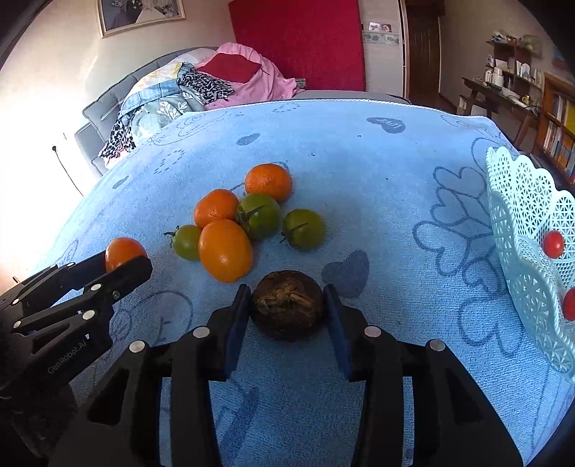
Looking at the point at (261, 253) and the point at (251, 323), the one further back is the point at (261, 253).
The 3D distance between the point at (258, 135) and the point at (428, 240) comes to 26.8 centimeters.
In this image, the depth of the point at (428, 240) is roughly 14.3 centimeters.
